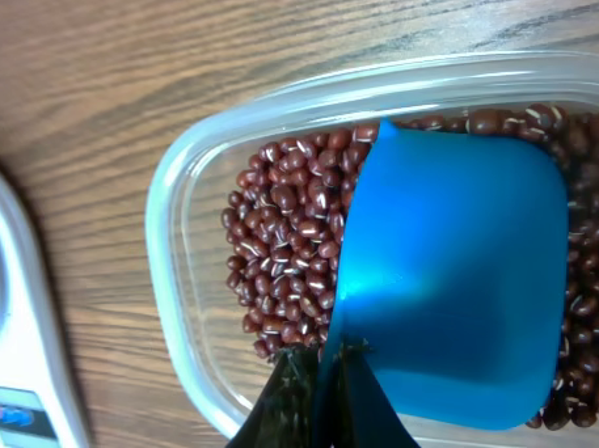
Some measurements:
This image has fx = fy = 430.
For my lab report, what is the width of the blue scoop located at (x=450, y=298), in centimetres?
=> 5.1 centimetres.
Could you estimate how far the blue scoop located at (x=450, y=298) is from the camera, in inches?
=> 3.5 inches.
